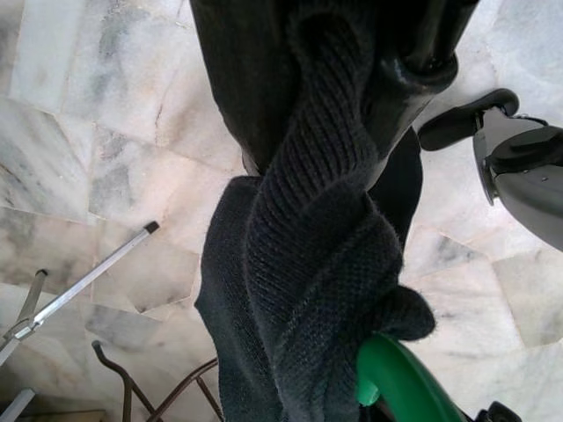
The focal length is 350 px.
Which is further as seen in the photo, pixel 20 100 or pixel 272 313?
pixel 20 100

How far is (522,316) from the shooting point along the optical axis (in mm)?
898

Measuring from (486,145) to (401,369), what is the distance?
46.5 centimetres

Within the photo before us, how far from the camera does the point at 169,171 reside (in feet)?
2.66

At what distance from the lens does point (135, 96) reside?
736 millimetres

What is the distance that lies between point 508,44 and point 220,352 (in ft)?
2.39

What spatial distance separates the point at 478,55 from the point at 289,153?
710mm

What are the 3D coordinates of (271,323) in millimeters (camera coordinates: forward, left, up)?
(65, 2, -20)

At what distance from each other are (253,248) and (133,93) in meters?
0.78

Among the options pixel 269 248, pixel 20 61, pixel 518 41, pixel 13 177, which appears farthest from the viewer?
pixel 13 177

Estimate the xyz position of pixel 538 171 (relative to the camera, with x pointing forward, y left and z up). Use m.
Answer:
(0.334, -0.249, 0.043)

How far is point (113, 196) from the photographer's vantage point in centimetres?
85.8

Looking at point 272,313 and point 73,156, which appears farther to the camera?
point 73,156

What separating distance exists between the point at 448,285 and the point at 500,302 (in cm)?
14.6

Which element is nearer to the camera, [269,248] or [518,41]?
[269,248]

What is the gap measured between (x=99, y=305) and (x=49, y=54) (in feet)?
2.25

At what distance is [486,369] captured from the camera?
1.00 metres

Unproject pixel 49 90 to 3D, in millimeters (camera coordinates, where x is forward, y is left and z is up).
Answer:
(748, 504, 275)

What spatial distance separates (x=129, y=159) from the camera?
2.644 ft

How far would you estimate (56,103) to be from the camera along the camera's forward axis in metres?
0.76

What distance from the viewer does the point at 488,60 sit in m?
0.62

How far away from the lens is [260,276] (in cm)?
6.4

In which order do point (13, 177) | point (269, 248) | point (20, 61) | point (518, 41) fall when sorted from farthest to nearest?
point (13, 177) → point (20, 61) → point (518, 41) → point (269, 248)
